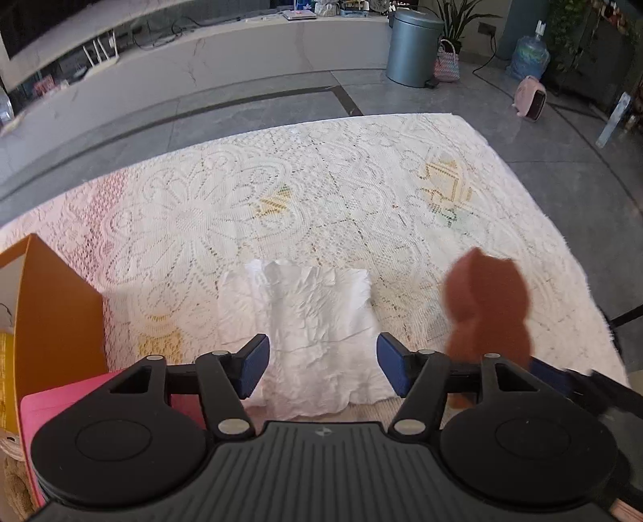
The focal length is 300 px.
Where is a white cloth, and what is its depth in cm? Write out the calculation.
Pixel: (316, 316)
Edge pixels: (284, 261), (317, 415)
Span in pixels = sqrt((317 - 284)^2 + (415 - 261)^2) = 157 px
Physical span ≈ 12.0 cm
Distance from the camera = focal length * physical span / span in pixels = 300 * 12.0 / 157 = 22.9 cm
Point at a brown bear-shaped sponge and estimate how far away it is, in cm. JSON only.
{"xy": [485, 296], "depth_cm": 17.6}
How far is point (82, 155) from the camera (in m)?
1.049
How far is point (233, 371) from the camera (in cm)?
9.6
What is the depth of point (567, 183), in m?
1.004
